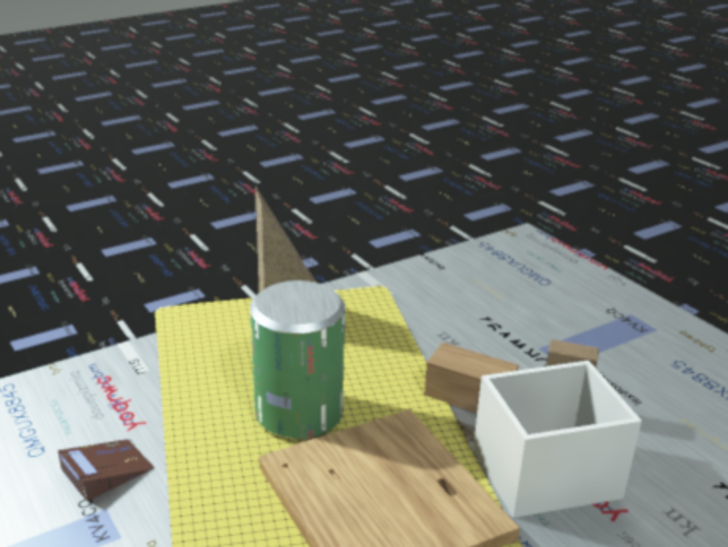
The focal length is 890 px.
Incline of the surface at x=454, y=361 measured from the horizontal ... 1°
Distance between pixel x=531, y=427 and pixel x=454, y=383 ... 73 mm
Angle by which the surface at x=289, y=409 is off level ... 90°
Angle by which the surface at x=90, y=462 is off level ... 18°
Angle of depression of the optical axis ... 30°
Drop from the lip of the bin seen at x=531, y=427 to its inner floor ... 69 mm
